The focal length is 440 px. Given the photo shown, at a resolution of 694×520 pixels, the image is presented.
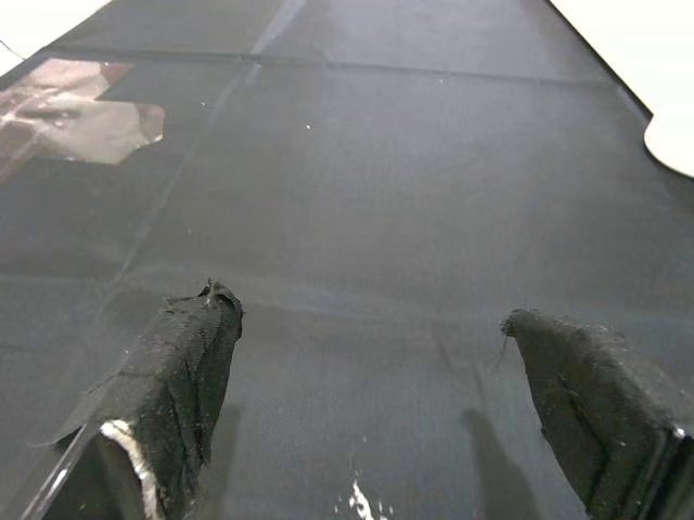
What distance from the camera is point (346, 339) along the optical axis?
6.82 inches

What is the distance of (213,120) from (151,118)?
0.04 m

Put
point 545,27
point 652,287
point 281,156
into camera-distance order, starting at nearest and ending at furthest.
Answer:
point 652,287, point 281,156, point 545,27

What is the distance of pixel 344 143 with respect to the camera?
0.27m

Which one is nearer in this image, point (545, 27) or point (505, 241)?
point (505, 241)

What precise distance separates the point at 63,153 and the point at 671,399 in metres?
0.30

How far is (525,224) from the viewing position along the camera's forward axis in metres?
0.22

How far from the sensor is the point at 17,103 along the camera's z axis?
299 millimetres

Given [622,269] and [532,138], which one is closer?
[622,269]

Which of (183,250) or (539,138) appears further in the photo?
(539,138)

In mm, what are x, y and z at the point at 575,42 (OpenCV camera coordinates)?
(193, -186, 371)

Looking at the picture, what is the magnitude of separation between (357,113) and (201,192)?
0.408 feet

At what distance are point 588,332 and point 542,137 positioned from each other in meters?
0.23

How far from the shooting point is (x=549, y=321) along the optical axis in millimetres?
90

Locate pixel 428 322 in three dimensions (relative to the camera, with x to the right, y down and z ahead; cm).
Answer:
(3.3, 2.5, 17.9)

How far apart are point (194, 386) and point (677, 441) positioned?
72mm

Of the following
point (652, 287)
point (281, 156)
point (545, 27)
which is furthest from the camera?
point (545, 27)

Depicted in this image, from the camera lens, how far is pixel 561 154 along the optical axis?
0.866ft

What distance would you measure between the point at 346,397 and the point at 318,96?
23.3 cm

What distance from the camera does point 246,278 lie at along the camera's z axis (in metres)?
0.19

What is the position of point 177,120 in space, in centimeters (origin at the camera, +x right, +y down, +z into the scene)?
(-11.2, -9.2, 28.8)

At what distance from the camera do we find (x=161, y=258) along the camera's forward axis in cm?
20.1

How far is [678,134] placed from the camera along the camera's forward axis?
0.25m
